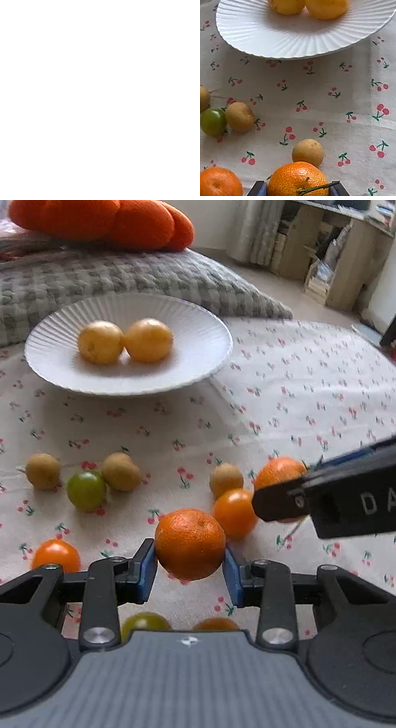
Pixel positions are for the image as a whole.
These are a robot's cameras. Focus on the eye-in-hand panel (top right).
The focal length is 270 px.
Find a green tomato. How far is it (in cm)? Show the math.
Position in the image: (213, 121)
Edge pixels: (213, 108), (213, 137)
Apparent span = 137 - 108 = 29 px
True span ~ 2.8 cm
Distance = focal length * true span / apparent span = 270 * 2.8 / 29 = 26.1 cm
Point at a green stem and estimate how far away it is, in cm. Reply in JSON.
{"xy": [300, 193], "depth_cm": 13.1}
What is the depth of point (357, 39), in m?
0.22
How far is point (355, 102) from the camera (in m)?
0.24
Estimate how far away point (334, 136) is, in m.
0.23
